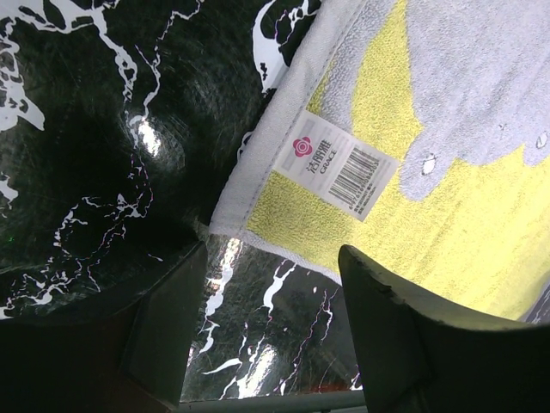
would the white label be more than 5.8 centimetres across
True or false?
false
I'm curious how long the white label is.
4.7 centimetres
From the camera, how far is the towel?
18.8 centimetres
